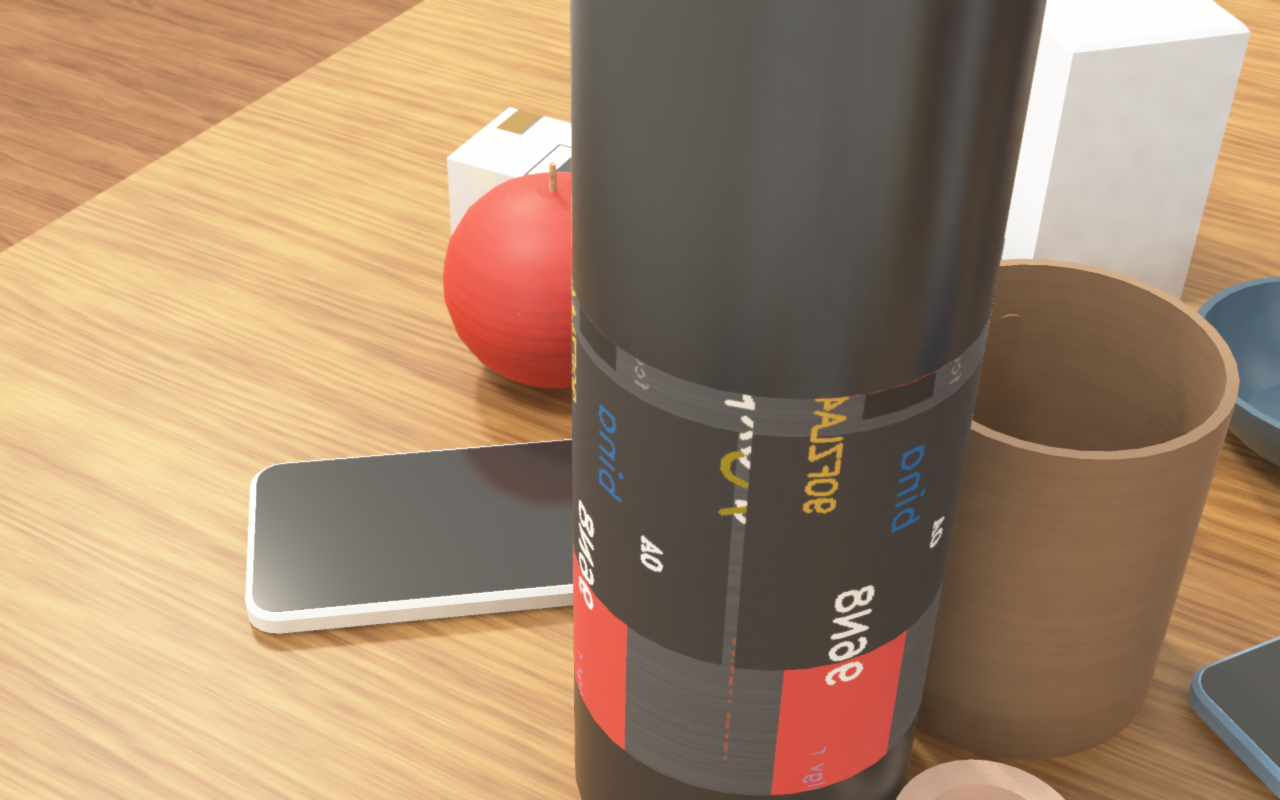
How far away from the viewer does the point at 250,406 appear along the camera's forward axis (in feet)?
1.831

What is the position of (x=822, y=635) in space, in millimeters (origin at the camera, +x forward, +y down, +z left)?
(351, 50, -39)

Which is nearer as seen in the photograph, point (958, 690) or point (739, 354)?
point (739, 354)

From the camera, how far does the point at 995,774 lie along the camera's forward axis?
16.32 inches

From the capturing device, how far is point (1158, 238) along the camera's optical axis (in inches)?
23.44

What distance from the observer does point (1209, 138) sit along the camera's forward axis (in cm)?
57.4

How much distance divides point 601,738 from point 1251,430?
0.245 meters

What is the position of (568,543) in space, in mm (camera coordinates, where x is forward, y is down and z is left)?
(495, 43, 21)

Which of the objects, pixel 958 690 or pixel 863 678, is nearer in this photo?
pixel 863 678

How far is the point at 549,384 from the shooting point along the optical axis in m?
0.549

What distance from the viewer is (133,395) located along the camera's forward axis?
0.562 m

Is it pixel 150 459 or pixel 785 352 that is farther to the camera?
pixel 150 459

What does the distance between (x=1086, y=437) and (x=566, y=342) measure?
0.541ft

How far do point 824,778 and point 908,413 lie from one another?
0.343 ft

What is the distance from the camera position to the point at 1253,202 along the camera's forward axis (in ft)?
2.230

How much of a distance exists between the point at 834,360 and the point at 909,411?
0.079 feet

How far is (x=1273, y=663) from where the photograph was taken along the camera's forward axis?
0.462 meters
